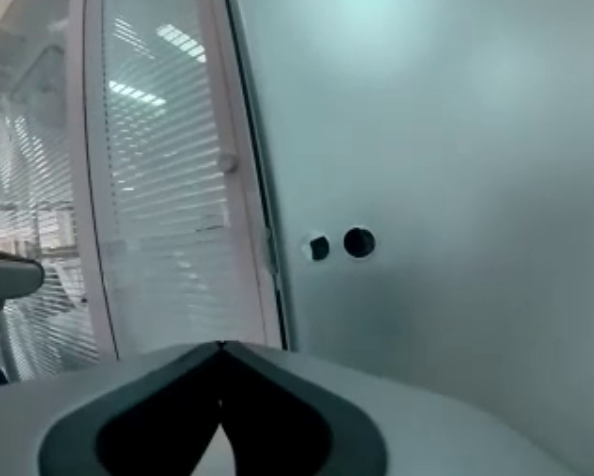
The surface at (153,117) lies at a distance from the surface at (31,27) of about 33.5 inches.
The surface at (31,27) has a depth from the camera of 22.1 inches.
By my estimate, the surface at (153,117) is 17.9 inches from the camera.
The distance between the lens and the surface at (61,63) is 20.3 inches.
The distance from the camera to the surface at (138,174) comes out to 19.0 inches.
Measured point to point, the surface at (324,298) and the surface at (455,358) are 8.0 inches apart.
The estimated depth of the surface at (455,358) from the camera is 14.8 inches.
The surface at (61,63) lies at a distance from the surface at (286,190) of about 29.5 inches.
